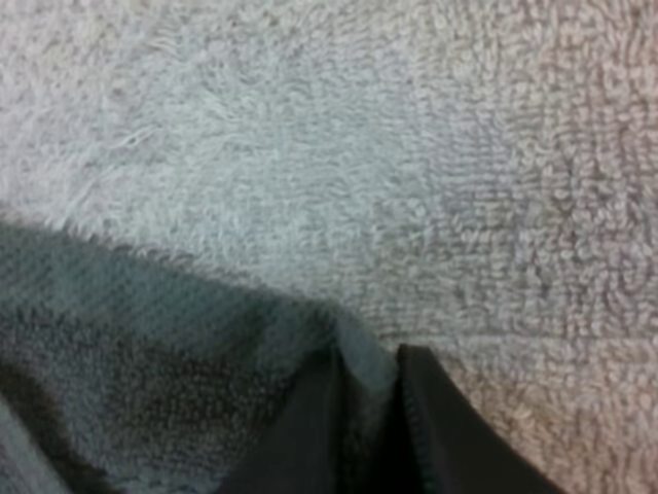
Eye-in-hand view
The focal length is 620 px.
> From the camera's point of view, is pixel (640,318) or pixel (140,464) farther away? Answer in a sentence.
Comparing pixel (140,464) with pixel (640,318), the object at greater depth is pixel (140,464).
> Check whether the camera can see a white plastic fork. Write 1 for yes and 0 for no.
0
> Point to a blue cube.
This photo doesn't show any blue cube.
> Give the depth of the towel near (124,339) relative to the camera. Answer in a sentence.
The estimated depth of the towel near (124,339) from the camera is 13.5 cm.
